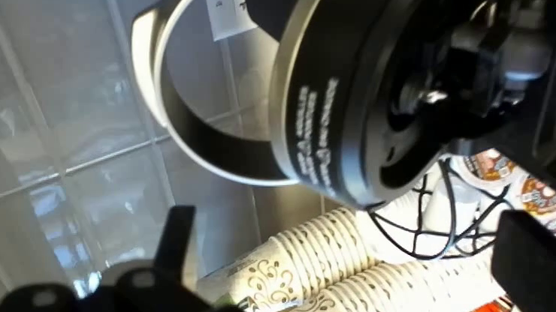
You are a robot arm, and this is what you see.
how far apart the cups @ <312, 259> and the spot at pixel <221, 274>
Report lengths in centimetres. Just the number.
10.9
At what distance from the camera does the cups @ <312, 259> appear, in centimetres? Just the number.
63.6
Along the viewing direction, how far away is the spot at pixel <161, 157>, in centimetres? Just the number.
63.2
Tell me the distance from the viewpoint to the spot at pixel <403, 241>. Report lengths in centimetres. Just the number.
50.8
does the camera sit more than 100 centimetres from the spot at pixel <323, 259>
no
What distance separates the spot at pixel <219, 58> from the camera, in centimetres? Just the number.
60.0
